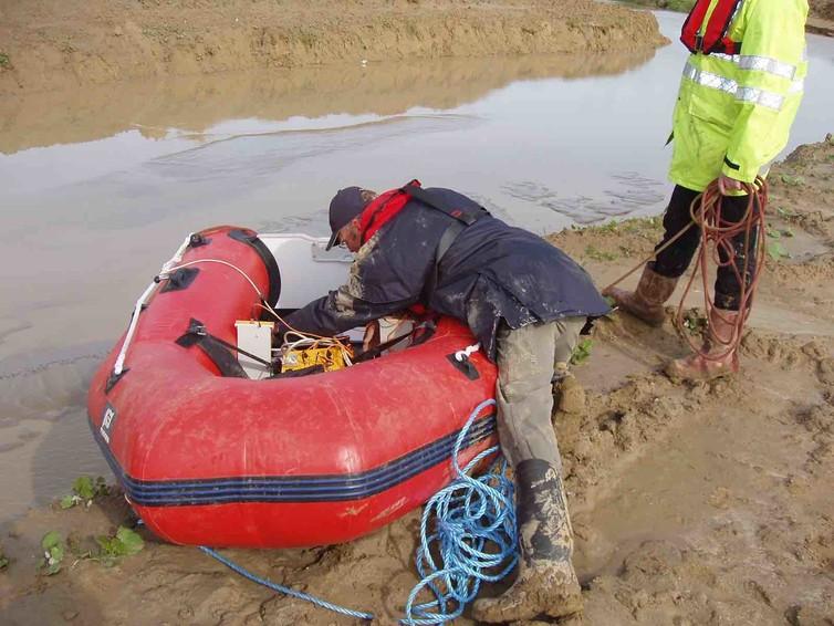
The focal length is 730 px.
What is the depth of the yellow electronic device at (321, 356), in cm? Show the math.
Edge pixels: (281, 358), (351, 358)
Physical size ~ 33.1 cm
Size in pixels = 351 - 281 = 70 px
Distance = focal length * physical size / size in pixels = 730 * 33.1 / 70 = 345.2 cm
